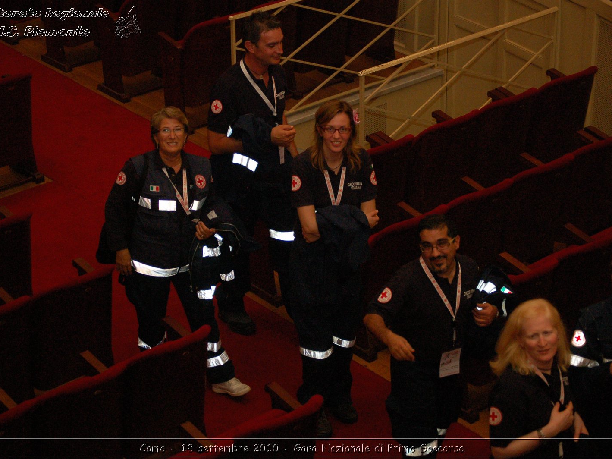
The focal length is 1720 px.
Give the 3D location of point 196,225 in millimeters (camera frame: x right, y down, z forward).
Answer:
(-487, -16, 7605)

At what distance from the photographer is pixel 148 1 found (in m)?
12.7

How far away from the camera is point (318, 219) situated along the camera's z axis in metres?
7.00

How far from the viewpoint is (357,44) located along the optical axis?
14407mm

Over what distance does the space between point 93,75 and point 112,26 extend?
4.39ft

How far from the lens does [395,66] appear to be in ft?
49.3

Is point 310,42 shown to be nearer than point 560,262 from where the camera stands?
No

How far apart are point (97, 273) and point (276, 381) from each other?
1.18m

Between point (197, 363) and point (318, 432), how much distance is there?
78 cm

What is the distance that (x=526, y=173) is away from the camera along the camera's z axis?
8869 mm

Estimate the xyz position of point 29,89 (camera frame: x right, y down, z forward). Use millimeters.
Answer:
(-1777, -898, 11067)

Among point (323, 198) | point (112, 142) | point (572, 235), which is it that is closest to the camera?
point (323, 198)

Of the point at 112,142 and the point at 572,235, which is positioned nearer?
the point at 572,235

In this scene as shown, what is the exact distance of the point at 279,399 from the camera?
22.9 feet

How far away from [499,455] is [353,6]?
9.14 m

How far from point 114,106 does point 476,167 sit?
400 cm

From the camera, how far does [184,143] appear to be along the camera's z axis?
745 cm

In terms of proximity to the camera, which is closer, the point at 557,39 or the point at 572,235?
the point at 572,235

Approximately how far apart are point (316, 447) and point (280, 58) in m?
5.91

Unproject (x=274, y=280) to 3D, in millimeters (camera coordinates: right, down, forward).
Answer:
(-176, 280, 9492)

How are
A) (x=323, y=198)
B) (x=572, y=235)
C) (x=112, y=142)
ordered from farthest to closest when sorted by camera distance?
(x=112, y=142) > (x=572, y=235) > (x=323, y=198)

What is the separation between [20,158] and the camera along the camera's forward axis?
1139 cm

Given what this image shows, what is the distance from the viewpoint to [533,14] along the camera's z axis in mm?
12284
